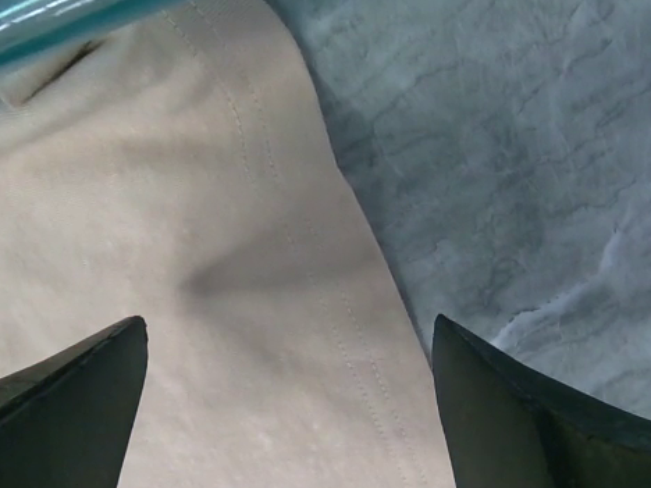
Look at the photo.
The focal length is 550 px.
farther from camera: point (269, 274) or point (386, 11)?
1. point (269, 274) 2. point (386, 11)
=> 1.
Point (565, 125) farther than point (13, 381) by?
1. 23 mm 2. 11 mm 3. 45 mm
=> 3.
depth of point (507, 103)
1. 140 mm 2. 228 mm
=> 1.
